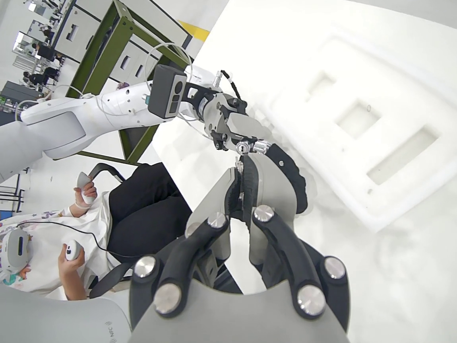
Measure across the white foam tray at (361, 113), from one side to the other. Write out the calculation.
Actual size ≈ 21.3 cm
Edges: (318, 173), (425, 72)
Size in the image = √((425 - 318)² + (173 - 72)²) = 147 px
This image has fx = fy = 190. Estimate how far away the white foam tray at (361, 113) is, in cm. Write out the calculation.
Depth = focal length × actual size / size in the image = 190 × 21.3 / 147 = 27.5 cm
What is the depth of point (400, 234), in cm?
26.6
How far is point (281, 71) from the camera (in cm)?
41.5
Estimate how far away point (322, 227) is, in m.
0.334
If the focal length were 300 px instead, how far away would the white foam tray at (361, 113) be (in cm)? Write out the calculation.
Depth = focal length × actual size / size in the image = 300 × 21.3 / 147 = 43.5 cm
